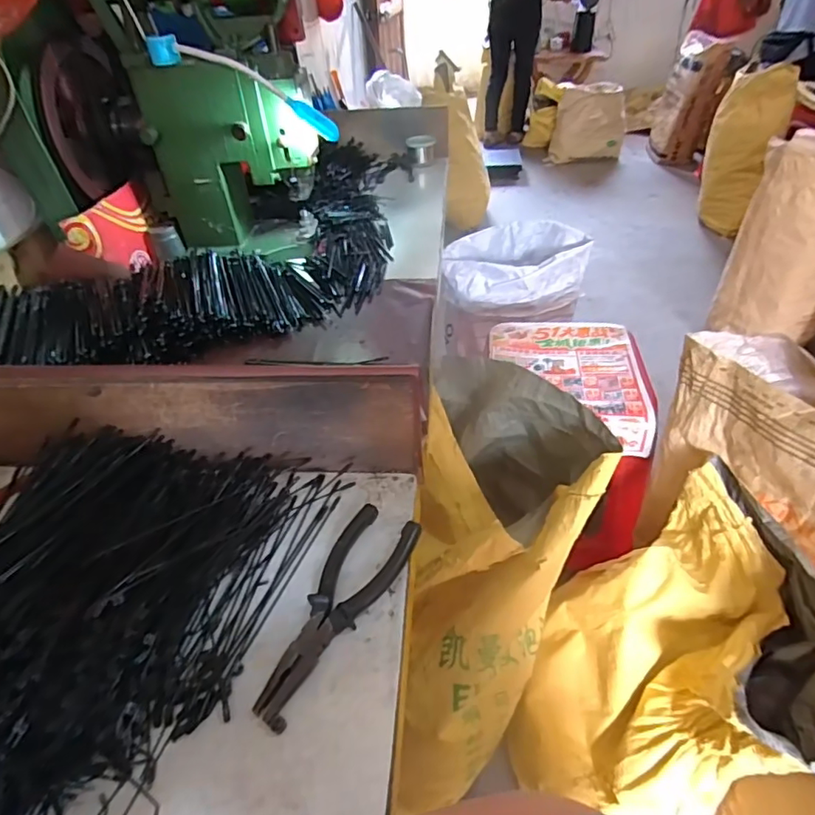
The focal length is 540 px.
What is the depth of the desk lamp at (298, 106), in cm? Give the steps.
Opposite edges: (145, 40), (336, 125)
Real size parallel to the image plane ~ 29.5 cm
Size in the image = sqrt((336 - 145)**2 + (125 - 40)**2) = 209 px
Depth = focal length * real size / size in the image = 540 * 29.5 / 209 = 76.2 cm
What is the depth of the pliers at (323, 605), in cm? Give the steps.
Opposite edges: (414, 520), (268, 727)
Real size parallel to the image plane ~ 20.1 cm
Size in the image = sqrt((414 - 268)**2 + (727 - 520)**2) = 253 px
Depth = focal length * real size / size in the image = 540 * 20.1 / 253 = 42.9 cm
